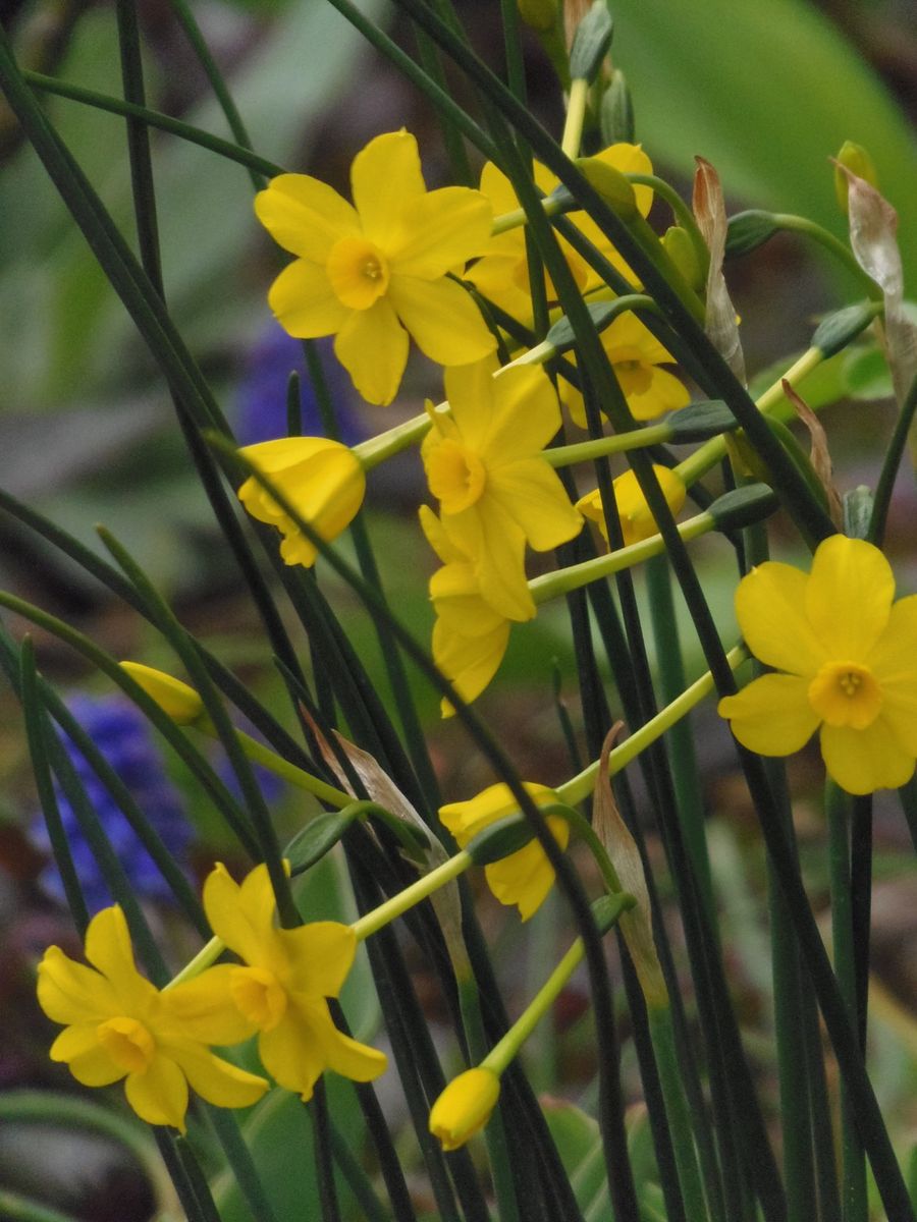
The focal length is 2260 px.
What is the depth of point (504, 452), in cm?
23.7
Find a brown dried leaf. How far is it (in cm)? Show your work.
Position in the image: (629, 880)
Opposite edges: (609, 731), (655, 1004)
Apparent span = √((655 − 609)² + (1004 − 731)²) = 277 px
True span ≈ 3.3 cm
Depth = focal length × true span ÷ apparent span = 2260 × 3.3 ÷ 277 = 26.9 cm
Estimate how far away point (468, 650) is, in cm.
25.1
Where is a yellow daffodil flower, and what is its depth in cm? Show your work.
Position in the image: (379, 265)
Opposite edges: (306, 175), (438, 363)
Apparent span = √((438 − 306)² + (363 − 175)²) = 230 px
True span ≈ 2.5 cm
Depth = focal length × true span ÷ apparent span = 2260 × 2.5 ÷ 230 = 24.6 cm
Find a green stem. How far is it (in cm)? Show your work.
Position in the image: (647, 733)
Opposite edges: (561, 799), (747, 653)
Apparent span = √((747 − 561)² + (799 − 653)²) = 236 px
True span ≈ 2.7 cm
Depth = focal length × true span ÷ apparent span = 2260 × 2.7 ÷ 236 = 25.9 cm
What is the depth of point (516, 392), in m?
0.236
